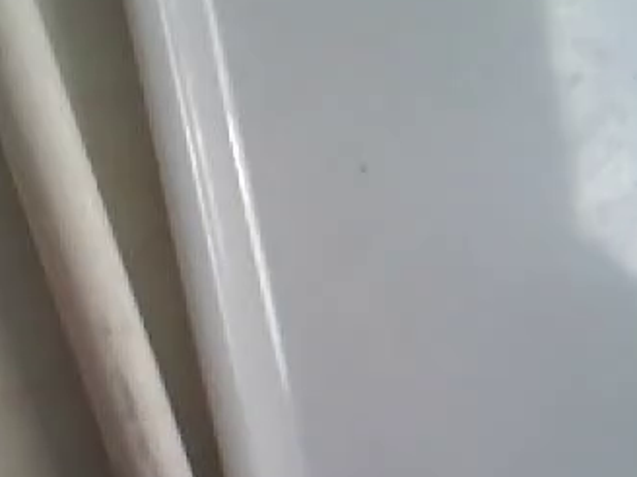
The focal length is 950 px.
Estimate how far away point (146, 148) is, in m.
0.18
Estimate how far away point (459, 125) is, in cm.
20.0
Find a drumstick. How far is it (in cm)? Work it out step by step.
Position in the image: (96, 297)
Edges: (72, 350), (142, 327)
Size in pixels = √((142 - 72)² + (350 - 327)²) = 74 px
Physical size ≈ 1.3 cm
Depth = focal length · physical size / size in pixels = 950 · 1.3 / 74 = 16.7 cm
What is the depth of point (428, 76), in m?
0.20
